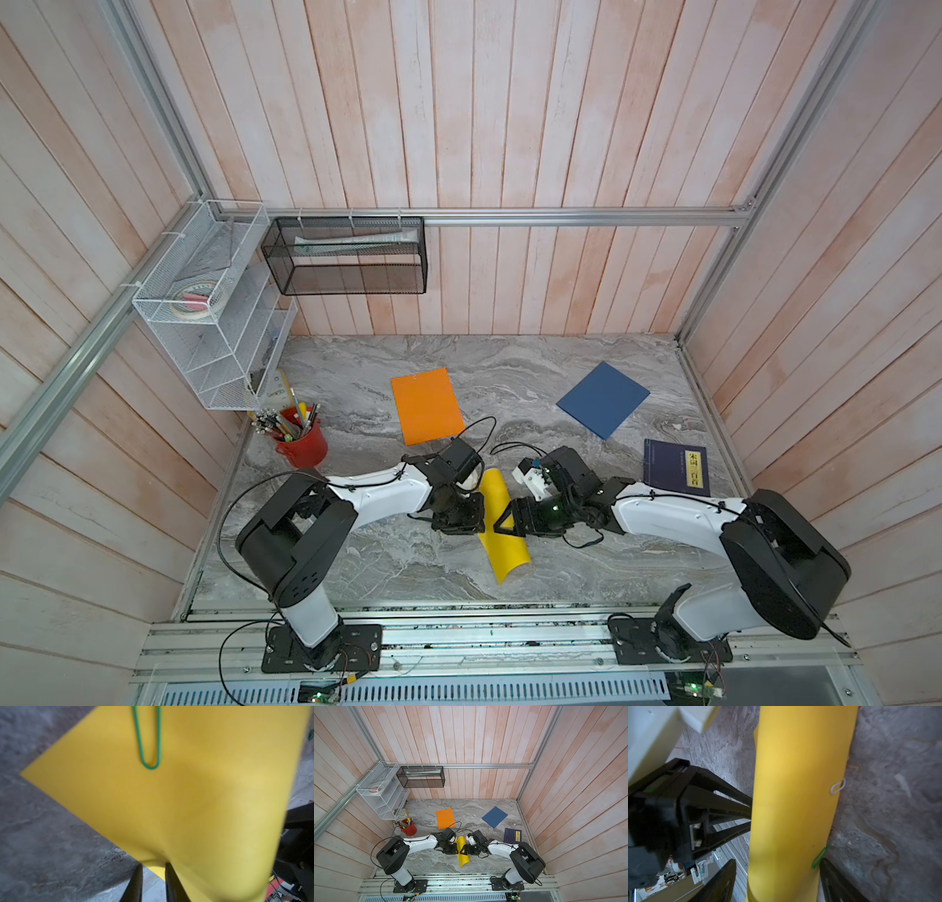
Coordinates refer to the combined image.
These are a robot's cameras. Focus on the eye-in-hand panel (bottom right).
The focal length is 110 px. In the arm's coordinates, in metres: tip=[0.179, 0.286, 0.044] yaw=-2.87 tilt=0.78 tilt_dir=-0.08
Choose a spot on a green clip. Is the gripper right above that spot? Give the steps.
Green clip: pixel (820, 857)
Where the gripper would land: (800, 847)
Gap right in the picture ~ 0.026 m
Gap up in the picture ~ 0.009 m, after correcting for the viewing angle (in raw pixels, the point is below the landing spot)
Picture right, in the arm's axes = (cos(yaw), sin(yaw)) = (cos(-2.87), sin(-2.87)) = (-0.963, -0.268)
Picture up, in the arm's axes = (-sin(yaw), cos(yaw)) = (0.268, -0.963)
Move = gap right * picture right + gap up * picture up = 0.026 * (-0.963, -0.268) + 0.009 * (0.268, -0.963) = (-0.023, -0.016) m
Target = tip + move = (0.179, 0.286) + (-0.023, -0.016) = (0.156, 0.270) m
Length of the move = sqrt((-0.023)**2 + (-0.016)**2) = 0.028 m
Lined up (within 0.02 m)? 0.028 >= 0.02, so no
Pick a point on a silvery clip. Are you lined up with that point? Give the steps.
Silvery clip: pixel (837, 788)
Where the gripper would land: (800, 847)
Gap right in the picture ~ 0.032 m
Gap up in the picture ~ 0.063 m
Picture right, in the arm's axes = (cos(yaw), sin(yaw)) = (cos(-2.87), sin(-2.87)) = (-0.963, -0.268)
Picture up, in the arm's axes = (-sin(yaw), cos(yaw)) = (0.268, -0.963)
Move = gap right * picture right + gap up * picture up = 0.032 * (-0.963, -0.268) + 0.063 * (0.268, -0.963) = (-0.014, -0.069) m
Target = tip + move = (0.179, 0.286) + (-0.014, -0.069) = (0.165, 0.217) m
Length of the move = sqrt((-0.014)**2 + (-0.069)**2) = 0.070 m
Lined up (within 0.02 m)? 0.070 >= 0.02, so no
